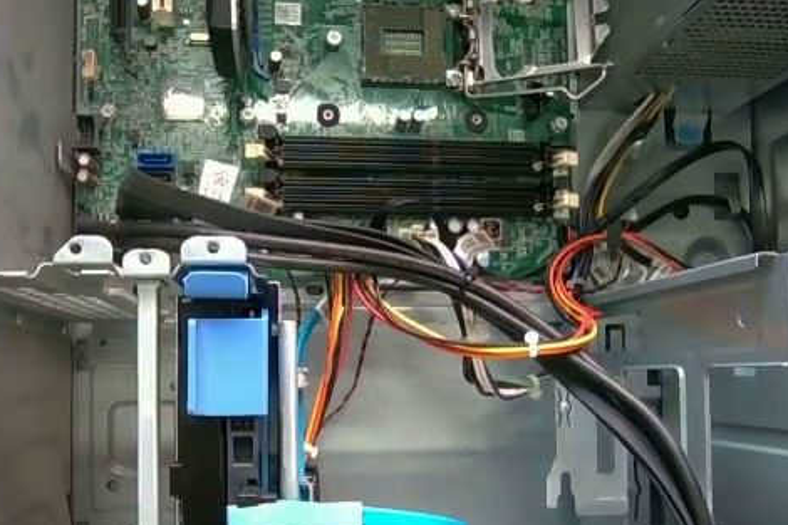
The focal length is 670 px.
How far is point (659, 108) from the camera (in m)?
0.327
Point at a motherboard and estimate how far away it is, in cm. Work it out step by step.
Location: (274, 79)
Opposite edges: (77, 111), (569, 111)
Span in pixels = 569 − 77 = 492 px
Actual span ≈ 24.3 cm
Depth = focal length × actual span / span in pixels = 670 × 24.3 / 492 = 33.1 cm
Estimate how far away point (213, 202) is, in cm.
24.8
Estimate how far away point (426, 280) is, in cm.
26.6
